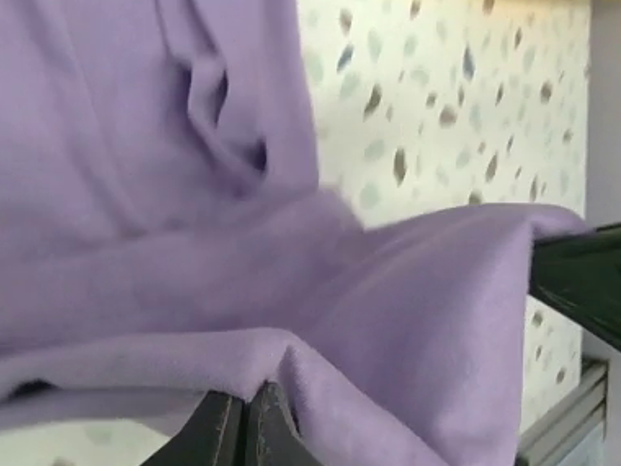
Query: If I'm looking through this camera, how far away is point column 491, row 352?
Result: It's 194 mm away.
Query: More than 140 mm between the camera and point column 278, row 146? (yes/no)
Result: yes
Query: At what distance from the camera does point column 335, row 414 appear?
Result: It's 164 mm away.
